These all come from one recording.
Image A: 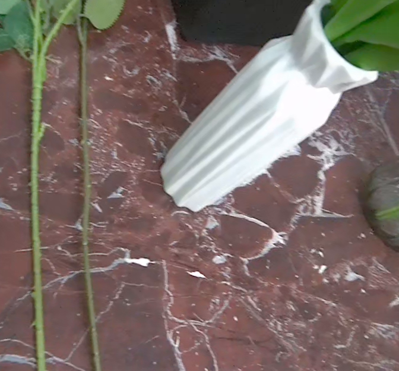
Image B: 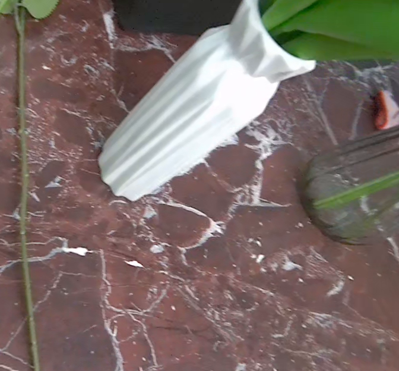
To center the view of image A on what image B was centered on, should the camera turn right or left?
right

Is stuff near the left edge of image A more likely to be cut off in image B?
yes

